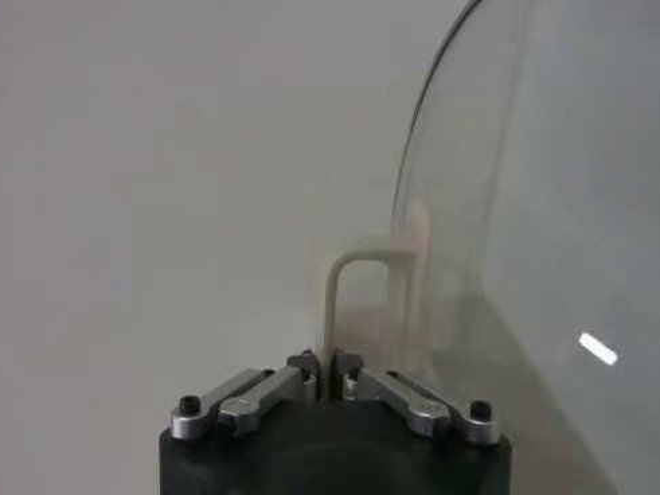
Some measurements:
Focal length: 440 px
1. I'm wondering how far pixel (186, 75) is from pixel (270, 351). (in centimeters)
38.3
2. Guess how far pixel (79, 445) is from the lens. (in centimeters)
66.3
3. Which lies at a shorter distance from the camera: pixel (417, 102) or pixel (270, 351)?
pixel (417, 102)
4. Distance from camera to pixel (73, 154): does it exceed 70 cm?
No
5. Let me know the depth of pixel (407, 62). (in centimeters)
48.7
